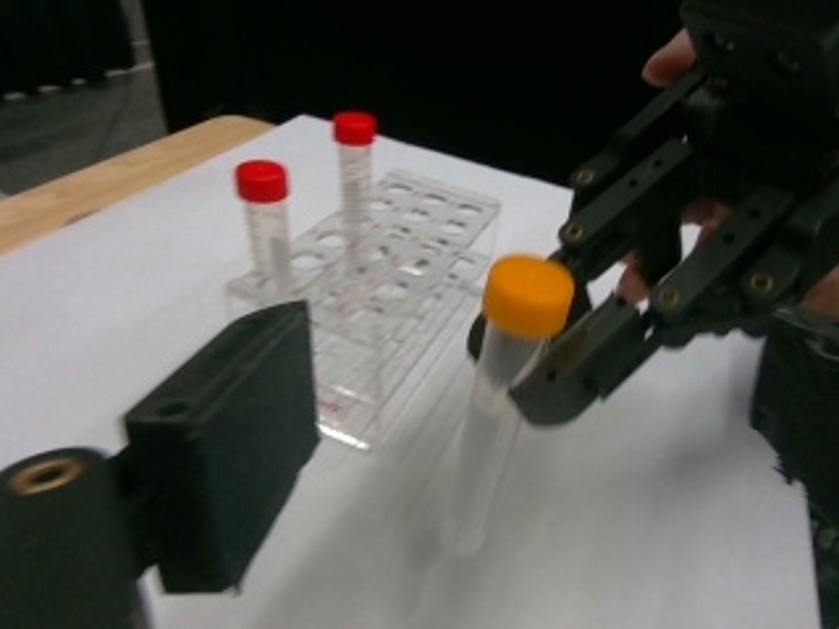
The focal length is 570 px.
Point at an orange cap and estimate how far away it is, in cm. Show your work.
Pixel: (530, 284)
Edge pixels: (489, 283), (566, 308)
Size in pixels = √((566 − 489)² + (308 − 283)²) = 81 px
Real size ≈ 1.9 cm
Depth = focal length × real size / size in pixels = 570 × 1.9 / 81 = 13.4 cm
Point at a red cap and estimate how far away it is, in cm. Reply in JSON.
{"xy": [260, 174], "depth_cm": 23.0}
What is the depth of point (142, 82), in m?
2.25
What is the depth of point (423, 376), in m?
0.33
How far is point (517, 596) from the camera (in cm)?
23.6
